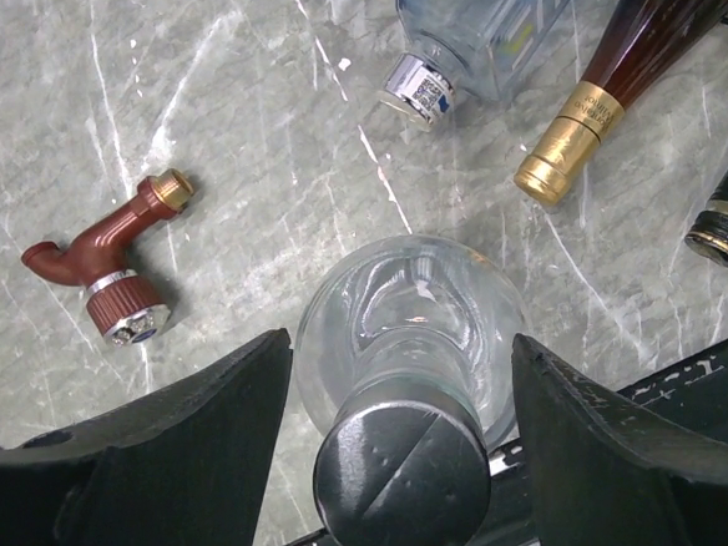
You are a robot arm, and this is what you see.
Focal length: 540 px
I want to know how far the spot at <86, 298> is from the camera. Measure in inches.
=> The spot at <86, 298> is at a depth of 14.0 in.
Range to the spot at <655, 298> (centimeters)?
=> The camera sees the spot at <655, 298> at a depth of 31.6 cm.
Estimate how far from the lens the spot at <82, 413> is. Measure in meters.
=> The spot at <82, 413> sits 0.361 m from the camera.
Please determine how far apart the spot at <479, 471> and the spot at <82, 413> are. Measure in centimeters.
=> The real-world distance between the spot at <479, 471> and the spot at <82, 413> is approximately 33.7 cm.
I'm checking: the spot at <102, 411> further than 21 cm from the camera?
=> yep
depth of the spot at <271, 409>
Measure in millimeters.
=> Measured from the camera, the spot at <271, 409> is 133 mm away.
